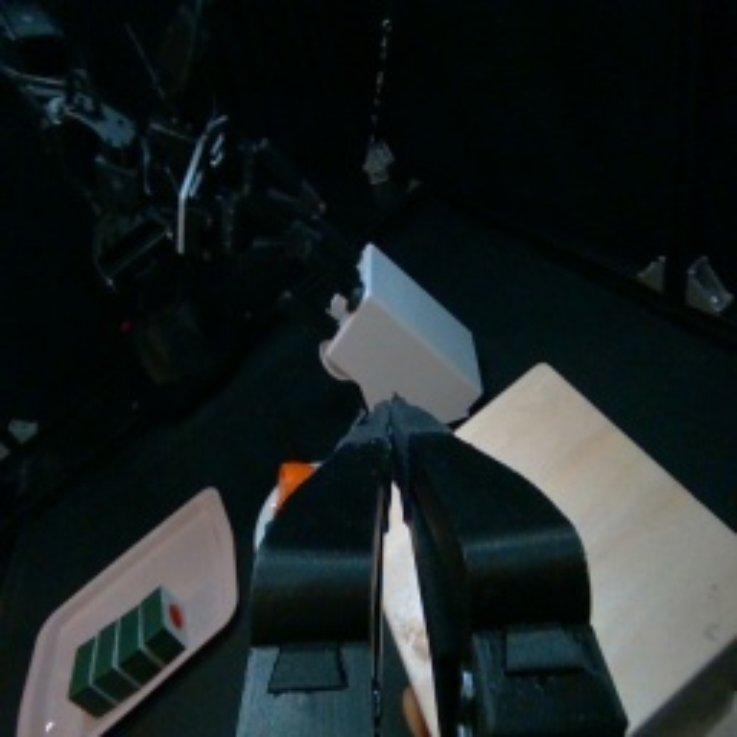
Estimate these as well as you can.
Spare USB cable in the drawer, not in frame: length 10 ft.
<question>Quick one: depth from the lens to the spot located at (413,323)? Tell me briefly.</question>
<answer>I'd estimate 12.9 inches.</answer>
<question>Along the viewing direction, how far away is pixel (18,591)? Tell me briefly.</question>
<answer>About 18.7 inches from the camera.</answer>
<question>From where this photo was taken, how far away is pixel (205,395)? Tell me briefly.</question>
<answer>Roughly 21.5 inches.</answer>
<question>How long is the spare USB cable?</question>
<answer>10 ft</answer>
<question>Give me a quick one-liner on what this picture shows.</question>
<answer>A black gripper points over a dark work surface with a pale tray of green-wrapped pieces like a sushi roll, a light wooden board and a white boxy object, with dark machinery behind.</answer>
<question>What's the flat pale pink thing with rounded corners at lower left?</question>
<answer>It's a shallow tray.</answer>
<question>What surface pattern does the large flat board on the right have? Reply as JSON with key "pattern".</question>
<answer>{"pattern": "wood grain"}</answer>
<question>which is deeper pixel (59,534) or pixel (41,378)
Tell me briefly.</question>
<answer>Pixel (41,378) is further.</answer>
